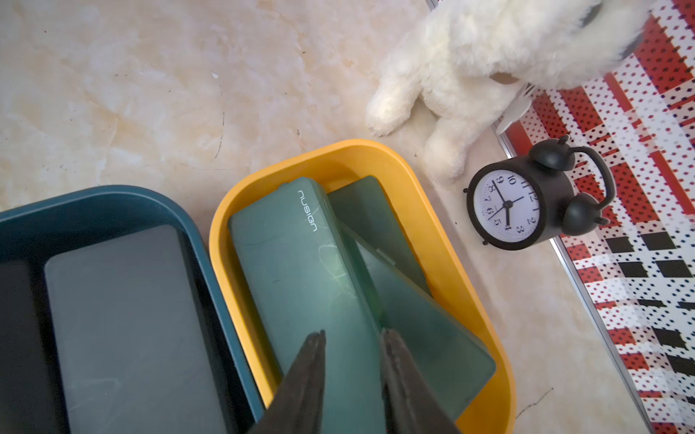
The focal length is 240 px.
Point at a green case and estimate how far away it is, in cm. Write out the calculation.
Pixel: (302, 277)
Opposite edges: (266, 335), (363, 297)
Span in pixels = √((363 − 266)² + (335 − 297)²) = 104 px
Physical span ≈ 6.5 cm
Depth = focal length × physical span / span in pixels = 240 × 6.5 / 104 = 15.0 cm
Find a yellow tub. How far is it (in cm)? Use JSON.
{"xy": [336, 165], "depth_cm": 21.4}
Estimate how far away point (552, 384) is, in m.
0.27
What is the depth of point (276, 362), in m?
0.15
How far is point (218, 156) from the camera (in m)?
0.24
